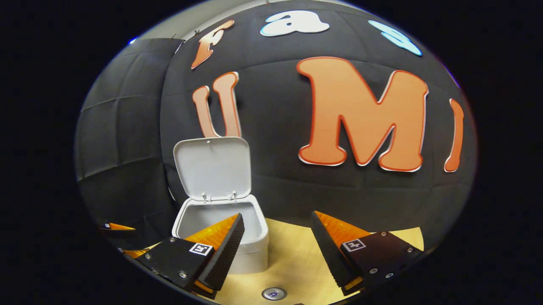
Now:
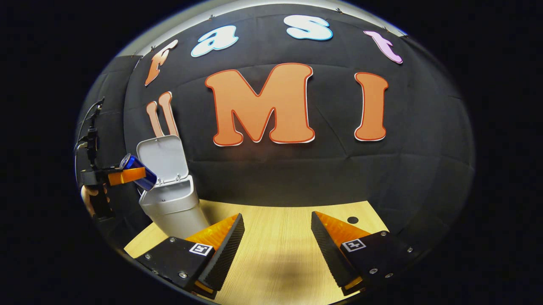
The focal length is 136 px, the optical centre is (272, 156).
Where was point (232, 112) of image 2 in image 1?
[339, 119]
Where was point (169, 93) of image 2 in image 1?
[233, 74]
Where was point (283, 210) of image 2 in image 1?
hidden
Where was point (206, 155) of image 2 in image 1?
[281, 171]
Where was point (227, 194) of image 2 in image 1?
[291, 219]
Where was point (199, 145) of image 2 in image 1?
[271, 156]
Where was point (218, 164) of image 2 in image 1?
[296, 185]
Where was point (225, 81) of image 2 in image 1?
[330, 72]
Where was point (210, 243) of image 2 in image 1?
on the gripper
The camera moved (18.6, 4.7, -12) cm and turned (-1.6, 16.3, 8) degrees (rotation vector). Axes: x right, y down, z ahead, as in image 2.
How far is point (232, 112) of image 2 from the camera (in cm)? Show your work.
In image 1: (339, 119)
Lens distortion: too large to triangulate
Estimated depth ≈ 41.0 cm
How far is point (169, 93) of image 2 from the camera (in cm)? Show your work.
In image 1: (233, 74)
Lens distortion: too large to triangulate
Estimated depth ≈ 34.3 cm
